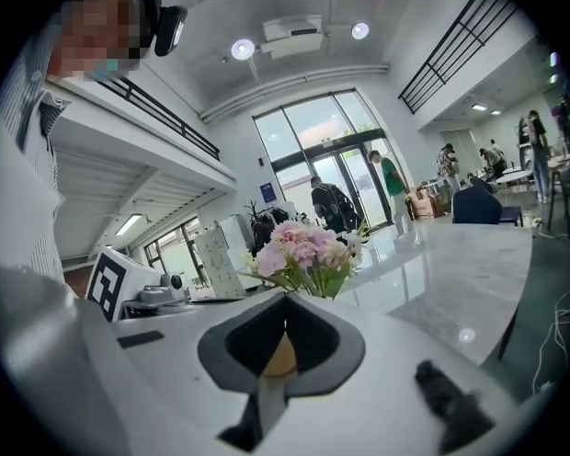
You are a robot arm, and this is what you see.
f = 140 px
| viewer distance to point (201,292) | 3.60 meters. |
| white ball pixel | No white ball visible. |
| flowers pixel | (305,251) |
| point (219,281) ↔ point (381,113) distance | 6.64 meters. |
